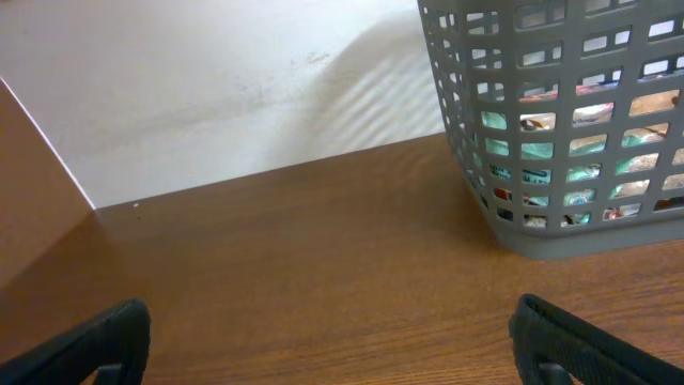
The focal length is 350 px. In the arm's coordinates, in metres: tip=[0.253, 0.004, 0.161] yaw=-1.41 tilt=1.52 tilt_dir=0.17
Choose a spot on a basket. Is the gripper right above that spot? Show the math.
Basket: pixel (559, 70)
Going straight down, the gripper lands: below the image
Offset right in the image ~ 0.140 m
Offset up in the image ~ 0.158 m
Image right, in the arm's axes = (cos(yaw), sin(yaw)) = (cos(-1.41), sin(-1.41)) = (0.160, -0.987)
Image up, in the arm's axes = (-sin(yaw), cos(yaw)) = (0.987, 0.160)
Move = offset right * image right + offset up * image up = 0.140 * (0.160, -0.987) + 0.158 * (0.987, 0.160) = (0.178, -0.113) m
Goal = tip + move = (0.253, 0.004) + (0.178, -0.113) = (0.431, -0.109) m
Length of the move = sqrt(0.178**2 + (-0.113)**2) = 0.211 m
Lined up (within 0.02 m)? 0.211 >= 0.02, so no
